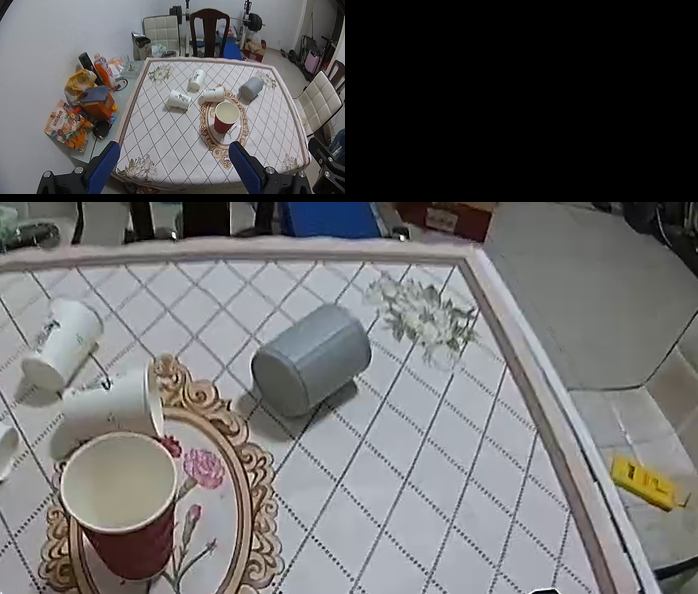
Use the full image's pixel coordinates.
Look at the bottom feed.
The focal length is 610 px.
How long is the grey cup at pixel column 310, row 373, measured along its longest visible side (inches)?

around 5 inches

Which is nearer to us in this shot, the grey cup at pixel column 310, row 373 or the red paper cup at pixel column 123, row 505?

the red paper cup

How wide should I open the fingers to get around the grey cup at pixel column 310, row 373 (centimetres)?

around 8 centimetres

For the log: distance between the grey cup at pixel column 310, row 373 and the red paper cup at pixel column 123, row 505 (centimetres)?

around 23 centimetres

